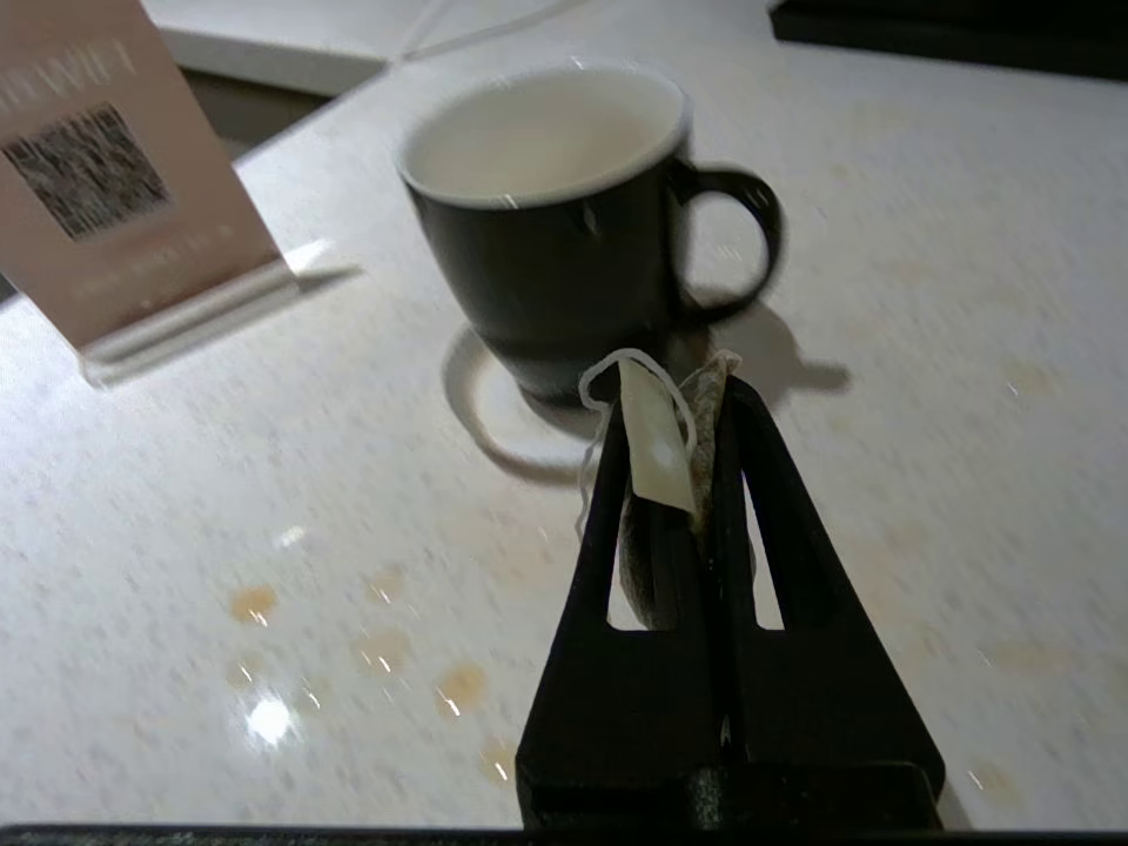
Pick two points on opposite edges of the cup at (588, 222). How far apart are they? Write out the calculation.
Real size: about 8.5 cm
Endpoints: (455, 298), (692, 164)
Apparent size = sqrt((692 - 455)^2 + (298 - 164)^2) = 272 px
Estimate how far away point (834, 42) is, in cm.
44.5
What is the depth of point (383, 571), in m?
0.246
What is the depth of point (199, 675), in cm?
23.0
